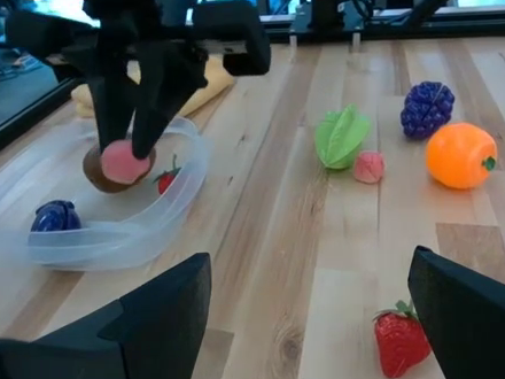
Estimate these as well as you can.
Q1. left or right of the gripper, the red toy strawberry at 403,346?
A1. Right

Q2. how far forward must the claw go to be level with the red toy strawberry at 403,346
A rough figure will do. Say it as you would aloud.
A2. Six centimetres

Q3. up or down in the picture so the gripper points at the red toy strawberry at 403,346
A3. Down

